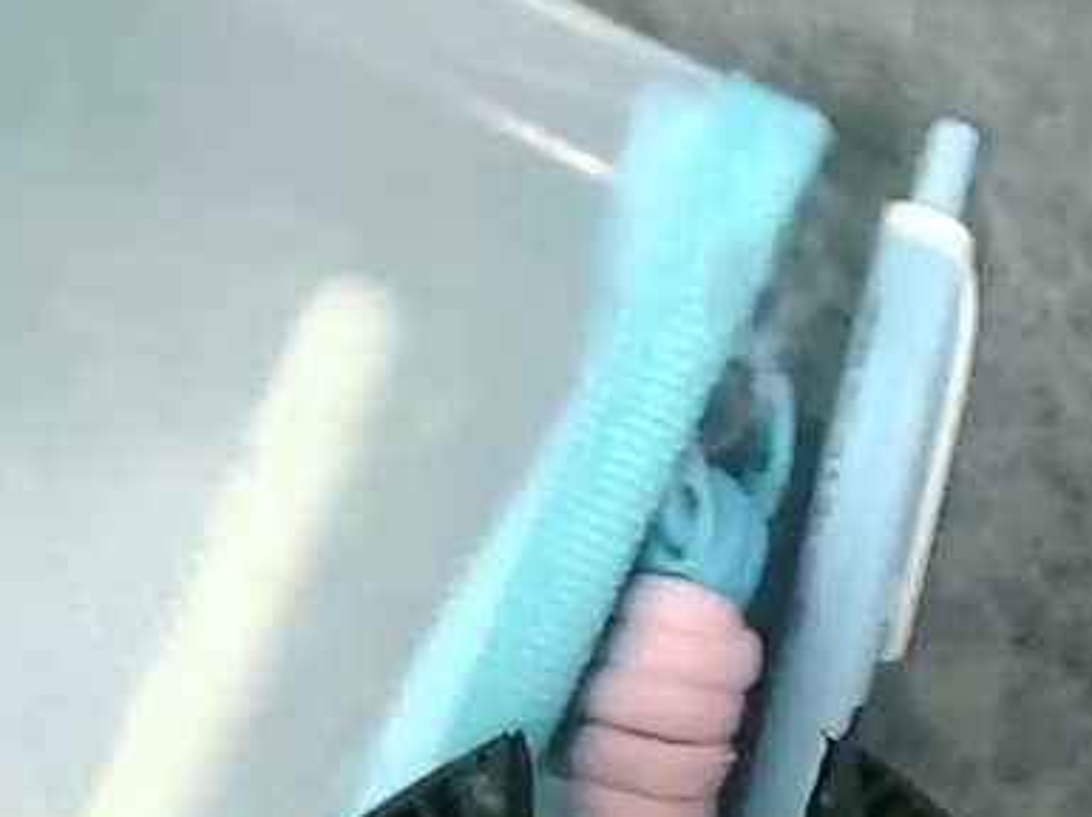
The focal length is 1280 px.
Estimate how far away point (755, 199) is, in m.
0.132
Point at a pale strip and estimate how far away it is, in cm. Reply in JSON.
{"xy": [242, 554], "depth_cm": 14.3}
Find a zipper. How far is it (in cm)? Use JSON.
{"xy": [659, 384], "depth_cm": 13.0}
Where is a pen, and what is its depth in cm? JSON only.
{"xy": [897, 441], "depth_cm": 14.1}
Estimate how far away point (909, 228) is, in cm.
14.0
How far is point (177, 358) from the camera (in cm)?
14.2
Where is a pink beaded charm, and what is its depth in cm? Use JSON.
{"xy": [659, 753], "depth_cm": 13.5}
